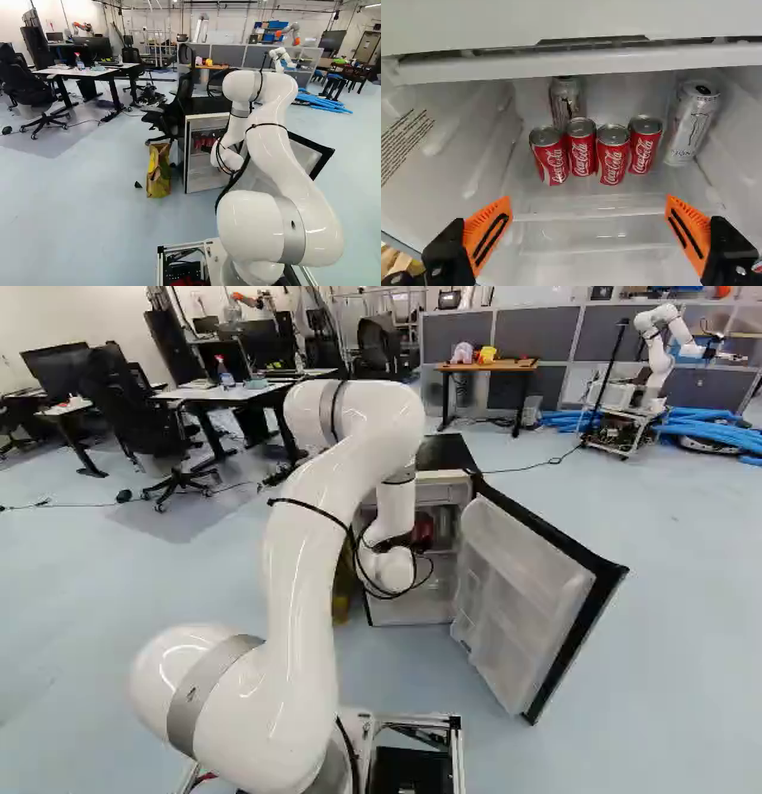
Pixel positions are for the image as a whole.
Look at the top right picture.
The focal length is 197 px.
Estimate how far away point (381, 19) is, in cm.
12.2
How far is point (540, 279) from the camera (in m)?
0.551
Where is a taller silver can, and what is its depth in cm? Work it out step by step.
Position in the image: (691, 122)
Endpoints: (685, 163), (701, 79)
Size in the image = sqrt((701 - 685)^2 + (163 - 79)^2) = 86 px
True size ≈ 14.7 cm
Depth = focal length * true size / size in the image = 197 * 14.7 / 86 = 33.7 cm
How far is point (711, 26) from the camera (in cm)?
14.1
